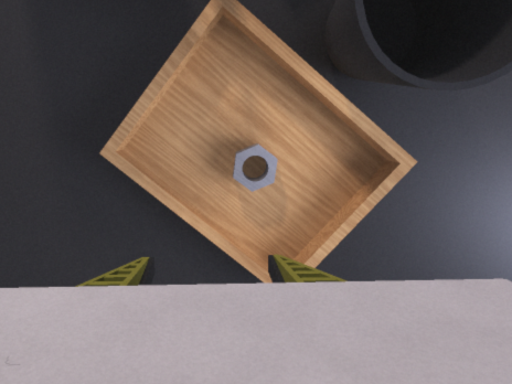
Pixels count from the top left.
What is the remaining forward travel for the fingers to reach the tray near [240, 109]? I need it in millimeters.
Measured along the approach axis, the fingertips are short of the tray near [240, 109] by 100 mm.
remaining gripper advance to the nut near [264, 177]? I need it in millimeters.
Along the tool axis, the nut near [264, 177] sits beyond the tool tip by 87 mm.
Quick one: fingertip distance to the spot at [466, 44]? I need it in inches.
Straight-line range from the fingertips to the spot at [466, 44]: 6.2 in.
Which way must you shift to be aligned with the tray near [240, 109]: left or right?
For alignment with the tray near [240, 109], the direction of travel is right.
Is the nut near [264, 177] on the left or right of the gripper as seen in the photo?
To center on the nut near [264, 177], the arm must translate right.
